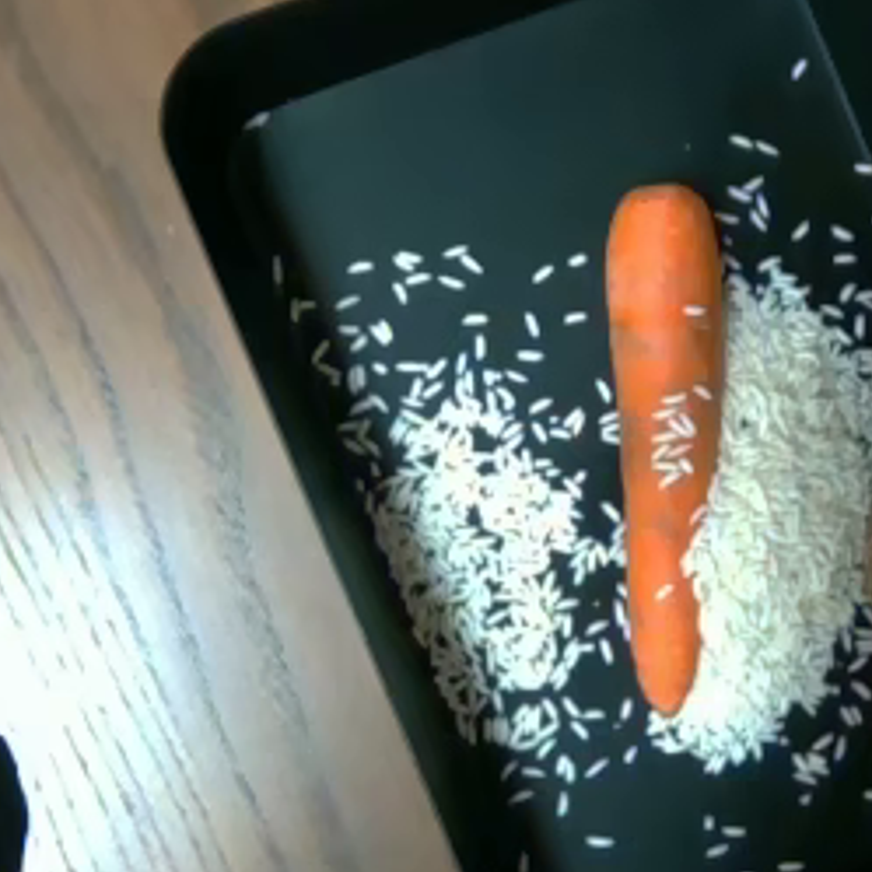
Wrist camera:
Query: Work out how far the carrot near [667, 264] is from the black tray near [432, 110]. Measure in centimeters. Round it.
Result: Close to 8 centimeters.
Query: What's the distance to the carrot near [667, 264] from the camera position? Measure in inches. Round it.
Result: The camera is 11 inches from the carrot near [667, 264].
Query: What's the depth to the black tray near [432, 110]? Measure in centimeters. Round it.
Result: Approximately 30 centimeters.
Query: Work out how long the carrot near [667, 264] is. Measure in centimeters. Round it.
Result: Estimated 13 centimeters.
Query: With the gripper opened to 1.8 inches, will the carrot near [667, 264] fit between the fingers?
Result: yes
